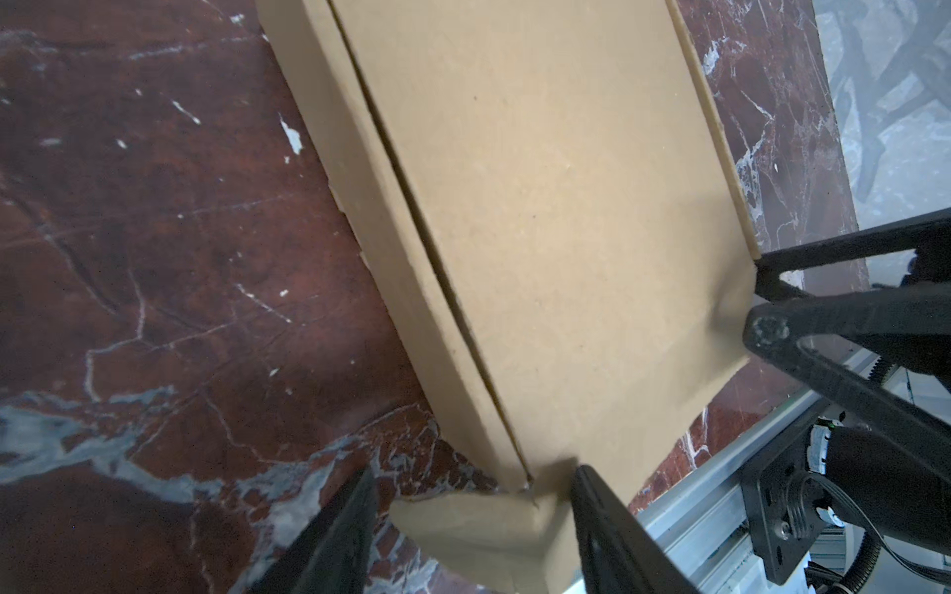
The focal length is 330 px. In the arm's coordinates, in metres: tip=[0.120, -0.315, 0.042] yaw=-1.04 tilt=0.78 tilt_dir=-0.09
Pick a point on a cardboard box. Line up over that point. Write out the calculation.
Cardboard box: at (516, 130)
Going straight down, the gripper lands at: (428, 451)
Gap right in the image ≈ 0.006 m
Gap up in the image ≈ 0.095 m
Image right, in the arm's axes = (cos(yaw), sin(yaw)) = (cos(-1.04), sin(-1.04)) = (0.506, -0.862)
Image up, in the arm's axes = (-sin(yaw), cos(yaw)) = (0.862, 0.506)
Move = gap right × image right + gap up × image up = 0.006 × (0.506, -0.862) + 0.095 × (0.862, 0.506) = (0.085, 0.043) m
Target = tip + move = (0.120, -0.315) + (0.085, 0.043) = (0.205, -0.272) m
Distance to move = √(0.085² + 0.043²) = 0.095 m
Lined up before the move (within 0.02 m)? 0.095 ≥ 0.02, so no
